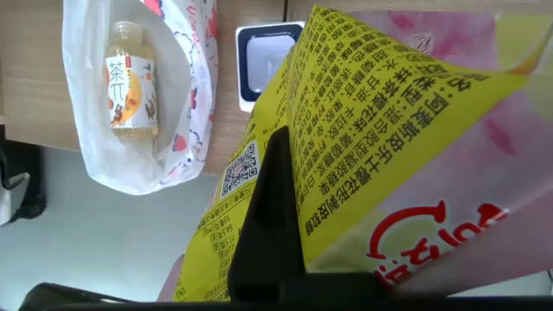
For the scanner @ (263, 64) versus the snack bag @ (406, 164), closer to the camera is the snack bag.
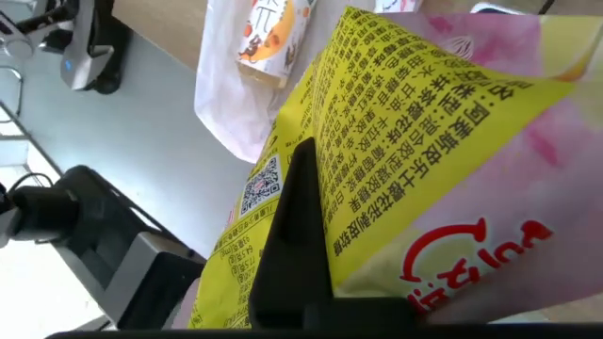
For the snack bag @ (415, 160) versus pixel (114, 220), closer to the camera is the snack bag @ (415, 160).
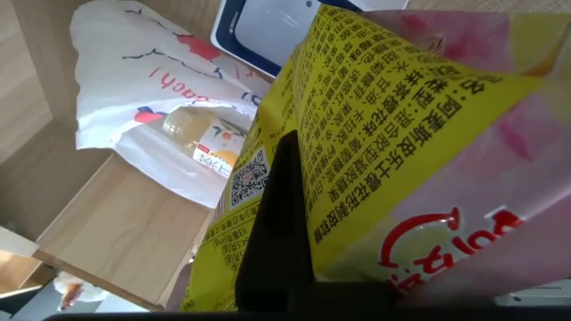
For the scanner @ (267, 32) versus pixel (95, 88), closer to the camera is the scanner @ (267, 32).
